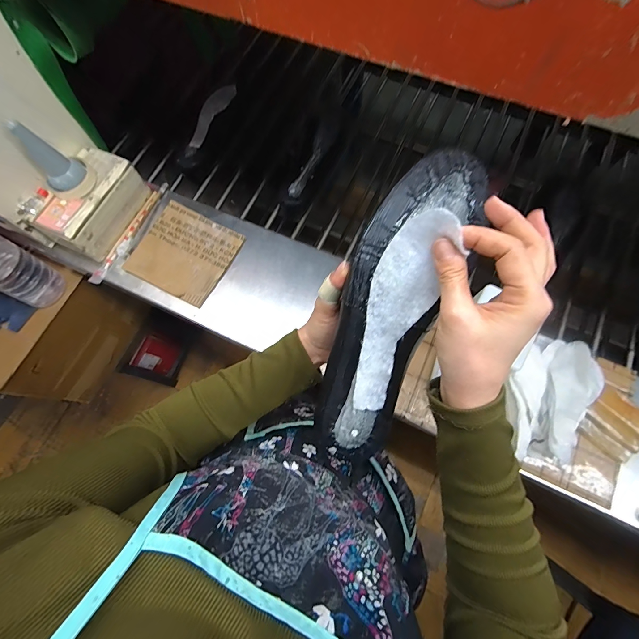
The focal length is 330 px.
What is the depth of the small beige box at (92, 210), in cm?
67.2
